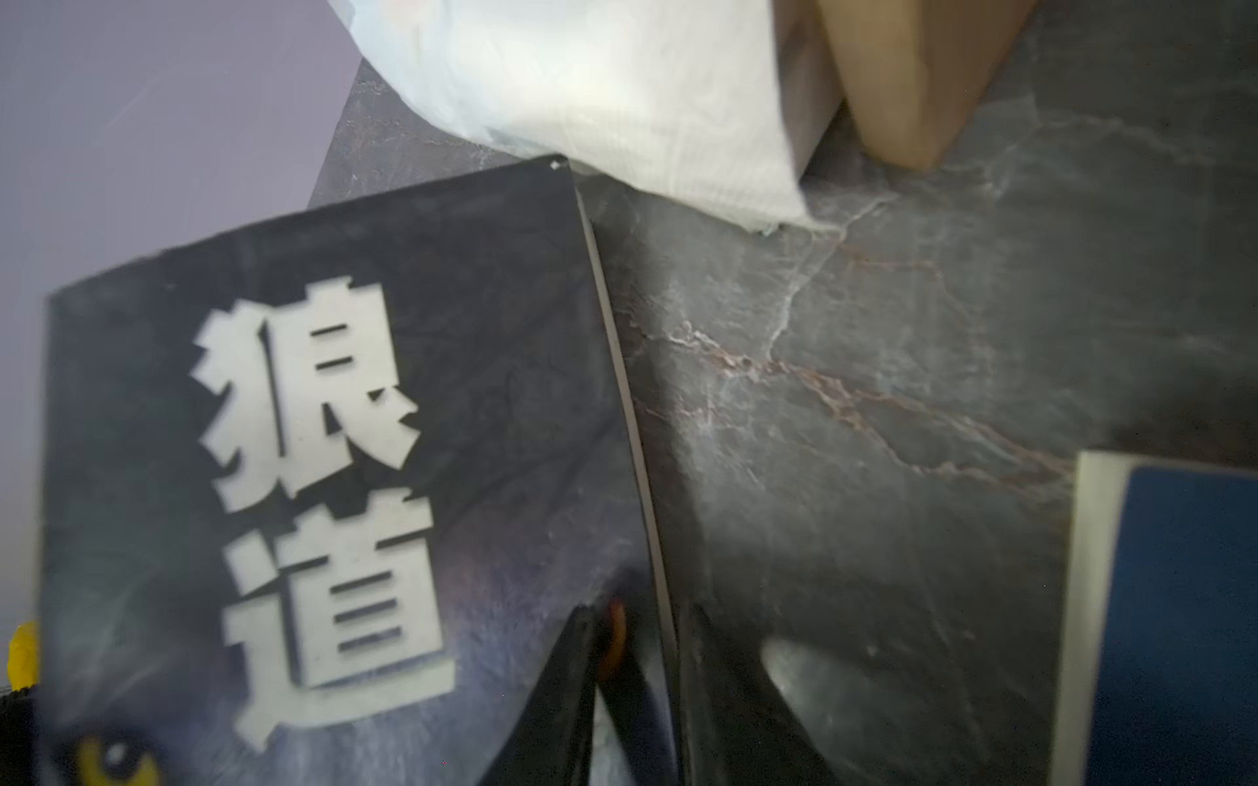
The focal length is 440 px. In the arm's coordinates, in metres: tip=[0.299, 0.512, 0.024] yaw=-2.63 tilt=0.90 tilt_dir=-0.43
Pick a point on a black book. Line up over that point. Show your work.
Black book: pixel (347, 479)
Where the gripper would land: (644, 624)
Offset right in the picture: about -0.060 m
Offset up in the picture: about 0.030 m
Picture right, in the arm's axes = (cos(yaw), sin(yaw)) = (cos(-2.63), sin(-2.63)) = (-0.872, -0.490)
Picture up, in the arm's axes = (-sin(yaw), cos(yaw)) = (0.490, -0.872)
Move = offset right * picture right + offset up * picture up = -0.060 * (-0.872, -0.490) + 0.030 * (0.490, -0.872) = (0.067, 0.003) m
Goal = tip + move = (0.299, 0.512) + (0.067, 0.003) = (0.366, 0.515) m
Length of the move = sqrt(0.067^2 + 0.003^2) = 0.067 m
Lined up before the move (within 0.02 m)? 0.067 >= 0.02, so no
